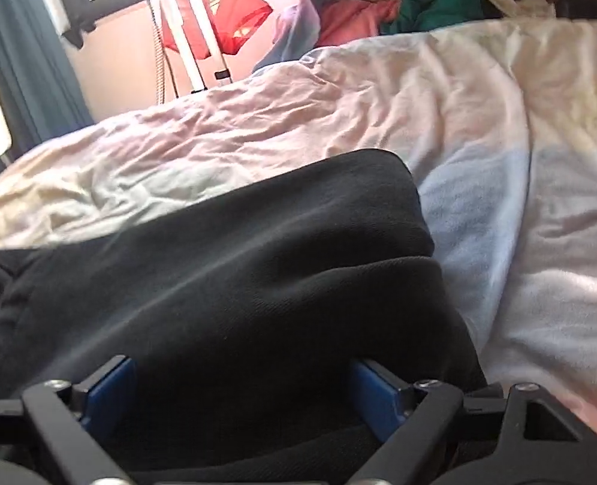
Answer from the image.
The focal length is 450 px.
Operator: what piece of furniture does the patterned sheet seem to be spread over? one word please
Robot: bed
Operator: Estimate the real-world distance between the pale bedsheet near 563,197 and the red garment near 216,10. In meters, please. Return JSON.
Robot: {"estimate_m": 1.291}
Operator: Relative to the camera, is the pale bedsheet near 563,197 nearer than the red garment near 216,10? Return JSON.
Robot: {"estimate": true}
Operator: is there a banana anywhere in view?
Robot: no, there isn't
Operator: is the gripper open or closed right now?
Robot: the gripper is open, with its blue-padded fingers apart.
